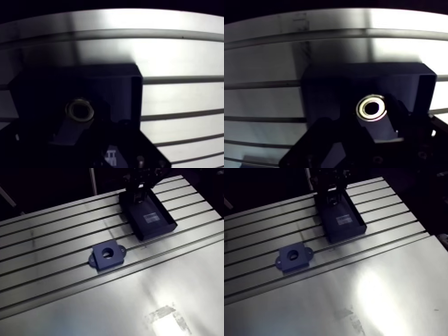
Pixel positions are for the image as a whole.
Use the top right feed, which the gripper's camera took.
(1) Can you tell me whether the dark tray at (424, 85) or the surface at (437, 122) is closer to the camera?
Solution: the surface at (437, 122)
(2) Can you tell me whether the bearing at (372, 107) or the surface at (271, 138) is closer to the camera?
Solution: the bearing at (372, 107)
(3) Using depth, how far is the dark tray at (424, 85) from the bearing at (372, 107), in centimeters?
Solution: 6.0 centimeters
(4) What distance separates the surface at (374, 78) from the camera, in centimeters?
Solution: 17.3 centimeters
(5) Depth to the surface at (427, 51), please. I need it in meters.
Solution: 0.161 meters
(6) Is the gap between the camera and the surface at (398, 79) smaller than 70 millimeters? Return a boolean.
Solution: false
